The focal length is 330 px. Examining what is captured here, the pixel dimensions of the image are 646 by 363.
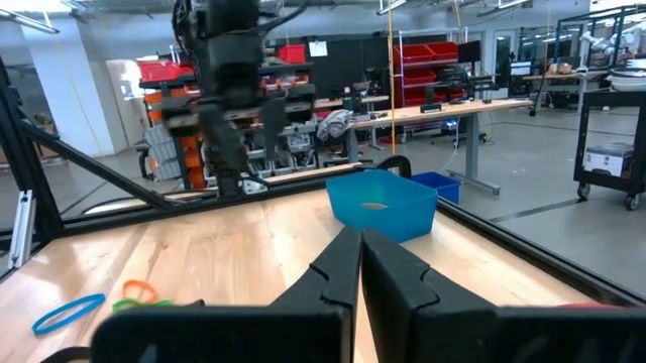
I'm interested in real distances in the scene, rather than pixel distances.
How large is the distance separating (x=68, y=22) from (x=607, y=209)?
6.315 meters

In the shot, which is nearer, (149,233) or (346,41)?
(149,233)

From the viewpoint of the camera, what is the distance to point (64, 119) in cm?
458.3

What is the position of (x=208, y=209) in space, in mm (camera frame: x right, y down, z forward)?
(-258, 57, 723)

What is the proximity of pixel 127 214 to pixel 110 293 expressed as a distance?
30.7 centimetres

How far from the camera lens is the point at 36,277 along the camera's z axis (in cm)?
50.7

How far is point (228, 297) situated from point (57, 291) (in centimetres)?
26.9

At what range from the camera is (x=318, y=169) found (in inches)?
34.92

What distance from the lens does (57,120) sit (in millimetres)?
4566

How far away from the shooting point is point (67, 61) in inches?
175.02

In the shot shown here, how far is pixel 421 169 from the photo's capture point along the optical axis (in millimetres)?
3327

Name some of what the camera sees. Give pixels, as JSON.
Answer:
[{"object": "teal bin", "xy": [382, 205]}]

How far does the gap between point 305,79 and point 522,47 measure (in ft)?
14.302

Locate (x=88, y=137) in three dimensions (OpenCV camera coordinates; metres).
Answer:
(-3.445, -0.669, 4.703)

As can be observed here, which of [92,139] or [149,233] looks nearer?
[149,233]

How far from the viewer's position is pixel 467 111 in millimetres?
2555

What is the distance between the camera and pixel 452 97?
11.380ft

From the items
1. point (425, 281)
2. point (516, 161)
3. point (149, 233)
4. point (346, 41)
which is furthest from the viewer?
point (346, 41)
